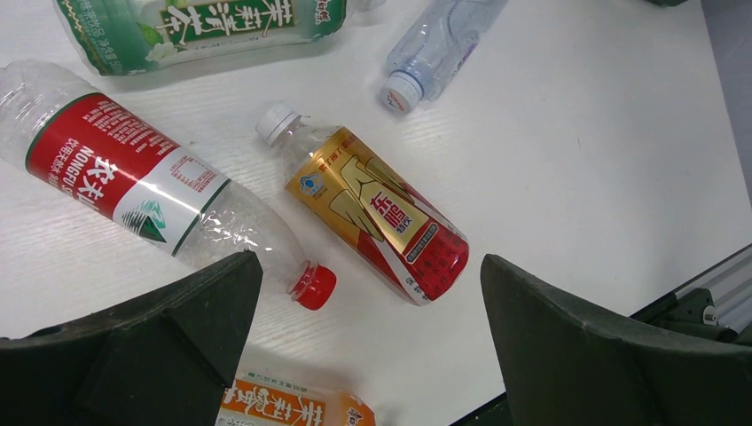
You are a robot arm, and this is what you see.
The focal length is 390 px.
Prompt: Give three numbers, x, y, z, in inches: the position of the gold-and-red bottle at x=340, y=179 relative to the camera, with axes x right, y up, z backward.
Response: (-1.1, 1.0, -10.3)

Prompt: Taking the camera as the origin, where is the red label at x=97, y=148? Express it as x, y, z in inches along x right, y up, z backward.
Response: (-6.2, 1.5, -8.3)

